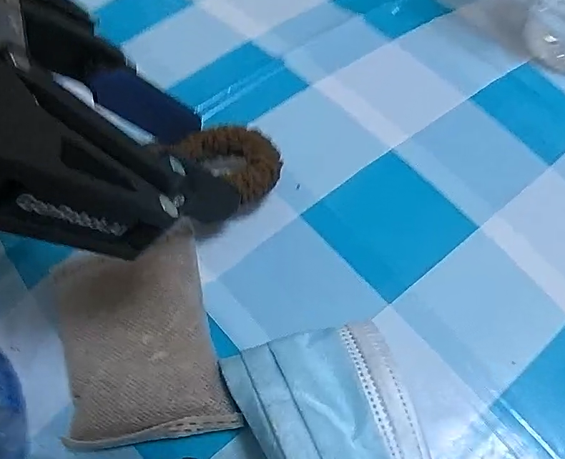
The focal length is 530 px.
Checking the mask seen at x=337, y=430 against the spot at pixel x=53, y=283, the one with less depth is the mask seen at x=337, y=430.
Of the spot at pixel x=370, y=104 and the spot at pixel x=501, y=283, the lower depth value goes to the spot at pixel x=501, y=283.
The picture puts the spot at pixel x=176, y=405 at a depth of 176 mm.
From the mask seen at x=337, y=430 to the spot at pixel x=206, y=442 it is 56 mm.
